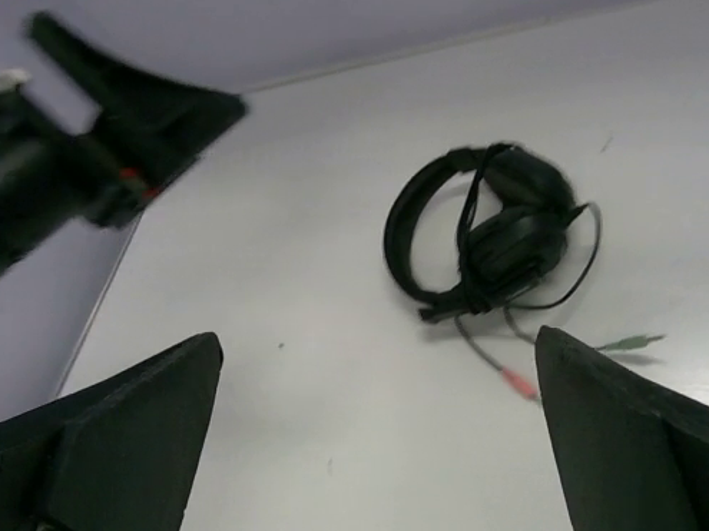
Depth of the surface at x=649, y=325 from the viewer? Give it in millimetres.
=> Measured from the camera, the surface at x=649, y=325 is 413 millimetres away.
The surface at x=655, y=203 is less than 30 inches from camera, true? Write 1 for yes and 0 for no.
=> 1
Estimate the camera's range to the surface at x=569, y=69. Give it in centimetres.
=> The z-distance from the camera to the surface at x=569, y=69 is 57 centimetres.
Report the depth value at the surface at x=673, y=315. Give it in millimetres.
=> The surface at x=673, y=315 sits 408 millimetres from the camera.
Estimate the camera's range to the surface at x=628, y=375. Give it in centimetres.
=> From the lens, the surface at x=628, y=375 is about 10 centimetres away.
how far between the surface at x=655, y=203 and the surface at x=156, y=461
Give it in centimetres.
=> The distance from the surface at x=655, y=203 to the surface at x=156, y=461 is 46 centimetres.
